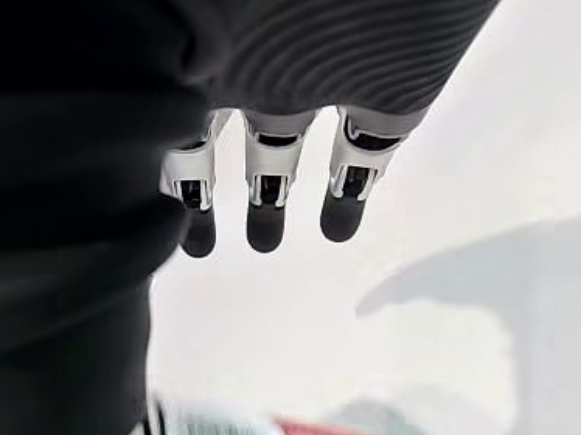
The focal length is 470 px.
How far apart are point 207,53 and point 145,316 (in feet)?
0.122

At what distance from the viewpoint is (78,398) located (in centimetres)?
6.0

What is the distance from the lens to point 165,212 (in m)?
0.062

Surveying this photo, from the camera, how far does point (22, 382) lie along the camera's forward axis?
55 millimetres

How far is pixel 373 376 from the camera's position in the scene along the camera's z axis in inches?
9.46

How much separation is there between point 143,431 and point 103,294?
36 millimetres

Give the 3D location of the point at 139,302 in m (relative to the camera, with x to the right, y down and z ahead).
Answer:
(-0.022, 0.012, 0.064)

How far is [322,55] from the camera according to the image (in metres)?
0.073

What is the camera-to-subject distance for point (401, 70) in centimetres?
8.1

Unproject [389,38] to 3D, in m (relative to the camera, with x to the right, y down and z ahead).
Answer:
(0.014, -0.025, 0.072)

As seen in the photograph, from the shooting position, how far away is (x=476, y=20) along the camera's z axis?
75mm

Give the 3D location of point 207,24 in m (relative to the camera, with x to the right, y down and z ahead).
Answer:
(-0.010, -0.022, 0.055)

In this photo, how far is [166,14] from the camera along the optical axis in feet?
0.164

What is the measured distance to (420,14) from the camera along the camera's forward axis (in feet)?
0.227
